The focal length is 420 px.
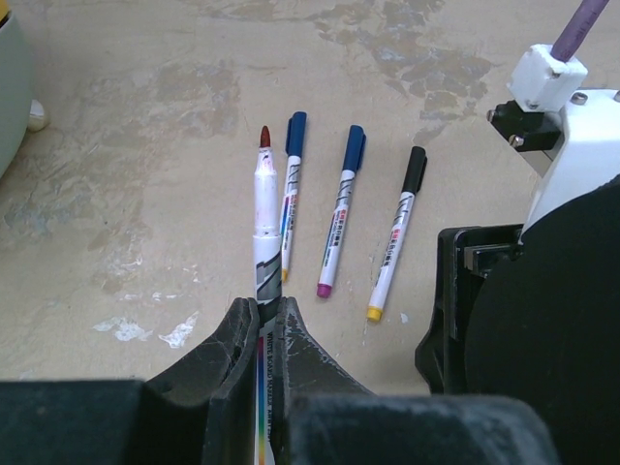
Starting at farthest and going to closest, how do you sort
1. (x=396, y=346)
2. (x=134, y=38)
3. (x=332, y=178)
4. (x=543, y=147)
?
1. (x=134, y=38)
2. (x=332, y=178)
3. (x=396, y=346)
4. (x=543, y=147)

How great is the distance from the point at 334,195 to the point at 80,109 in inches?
9.10

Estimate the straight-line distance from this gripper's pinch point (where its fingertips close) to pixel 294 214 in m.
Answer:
0.176

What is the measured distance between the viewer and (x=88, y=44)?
0.377 m

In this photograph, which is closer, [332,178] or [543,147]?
[543,147]

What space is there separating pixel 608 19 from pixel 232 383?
19.50 inches

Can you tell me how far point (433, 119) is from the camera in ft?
1.166

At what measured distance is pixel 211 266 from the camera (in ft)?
0.994

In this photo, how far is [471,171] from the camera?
33.8cm

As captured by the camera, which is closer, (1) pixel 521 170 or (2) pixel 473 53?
(1) pixel 521 170

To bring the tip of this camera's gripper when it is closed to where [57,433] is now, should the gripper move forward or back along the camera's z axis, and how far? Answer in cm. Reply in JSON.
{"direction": "back", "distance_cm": 11.8}

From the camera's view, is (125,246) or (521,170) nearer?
(125,246)

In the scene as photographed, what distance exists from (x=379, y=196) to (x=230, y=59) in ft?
0.607

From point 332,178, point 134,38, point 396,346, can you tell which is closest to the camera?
point 396,346

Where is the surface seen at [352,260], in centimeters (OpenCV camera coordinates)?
(3.0, 2.0, 30.8)

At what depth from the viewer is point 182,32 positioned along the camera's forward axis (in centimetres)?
38.5

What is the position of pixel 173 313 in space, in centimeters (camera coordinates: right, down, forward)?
(-9.6, 5.7, 29.0)

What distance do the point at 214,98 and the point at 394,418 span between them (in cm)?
36.2

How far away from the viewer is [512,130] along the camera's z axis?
178 mm

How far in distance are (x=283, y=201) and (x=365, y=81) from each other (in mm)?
137

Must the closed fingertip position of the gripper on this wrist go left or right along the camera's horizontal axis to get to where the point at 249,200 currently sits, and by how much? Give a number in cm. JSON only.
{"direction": "left", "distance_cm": 3.3}

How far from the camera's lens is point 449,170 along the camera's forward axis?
1.108 feet

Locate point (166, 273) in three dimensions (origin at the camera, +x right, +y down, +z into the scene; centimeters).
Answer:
(-10.5, 3.0, 30.0)

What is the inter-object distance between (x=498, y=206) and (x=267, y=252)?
24.8 cm

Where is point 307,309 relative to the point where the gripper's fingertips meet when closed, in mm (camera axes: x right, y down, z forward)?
(12, 29, 146)

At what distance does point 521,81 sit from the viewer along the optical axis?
6.60 inches

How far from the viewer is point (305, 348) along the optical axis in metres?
0.094
